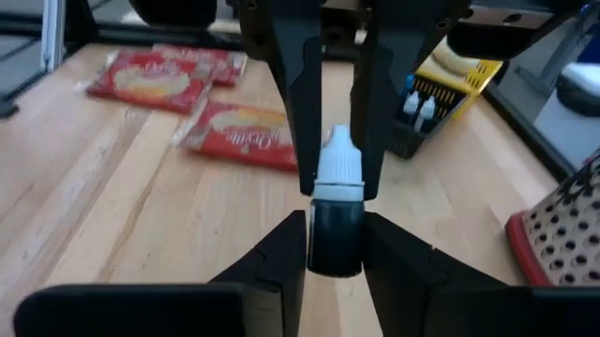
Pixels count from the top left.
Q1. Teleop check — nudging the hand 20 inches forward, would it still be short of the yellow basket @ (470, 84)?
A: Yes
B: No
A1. B: No

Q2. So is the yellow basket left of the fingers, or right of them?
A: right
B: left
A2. A: right

